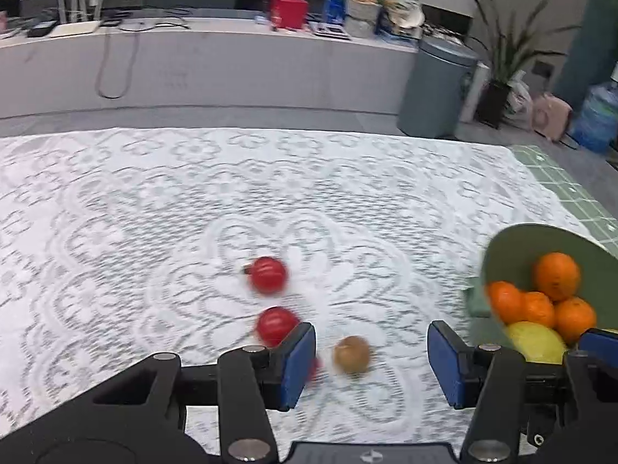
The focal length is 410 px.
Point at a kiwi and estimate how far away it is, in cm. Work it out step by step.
Pixel: (351, 353)
Opposite edges: (352, 335), (352, 376)
Span in the image = 376 - 335 = 41 px
Actual span ≈ 3.0 cm
Distance from the camera = focal length · actual span / span in the image = 410 · 3.0 / 41 = 30.0 cm
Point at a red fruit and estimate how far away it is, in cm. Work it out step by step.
Pixel: (268, 275)
Opposite edges: (250, 283), (286, 267)
Span in the image = √((286 - 250)² + (283 - 267)²) = 39 px
Actual span ≈ 3.2 cm
Distance from the camera = focal length · actual span / span in the image = 410 · 3.2 / 39 = 33.6 cm
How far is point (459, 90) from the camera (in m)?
1.515
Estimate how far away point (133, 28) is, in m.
1.184
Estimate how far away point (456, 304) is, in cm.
37.1
